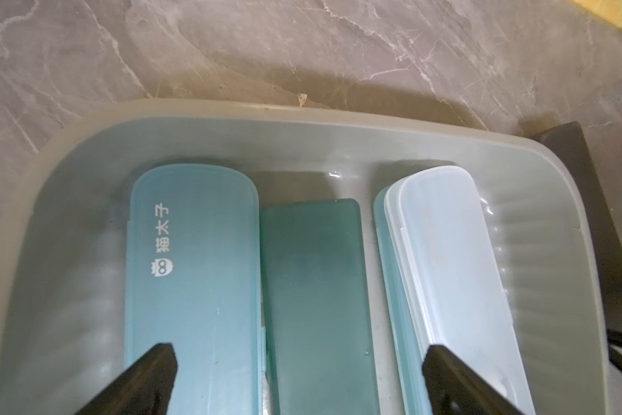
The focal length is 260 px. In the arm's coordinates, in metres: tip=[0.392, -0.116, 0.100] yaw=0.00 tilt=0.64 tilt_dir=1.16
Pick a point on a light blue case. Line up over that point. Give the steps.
Light blue case: at (194, 273)
Spot straight below the gripper: (261, 310)
Gap right in the picture: about -0.039 m
Gap up in the picture: about 0.023 m
Picture right, in the arm's axes = (cos(yaw), sin(yaw)) = (cos(0.00), sin(0.00)) = (1.000, 0.000)
Picture up, in the arm's axes = (-sin(yaw), cos(yaw)) = (0.000, 1.000)
Move = gap right * picture right + gap up * picture up = -0.039 * (1.000, 0.000) + 0.023 * (0.000, 1.000) = (-0.039, 0.023) m
New position = tip + move = (0.392, -0.116) + (-0.039, 0.023) = (0.353, -0.093) m
Length of the move = sqrt((-0.039)^2 + 0.023^2) = 0.045 m
Lined up before moving (within 0.02 m)? 0.045 >= 0.02, so no
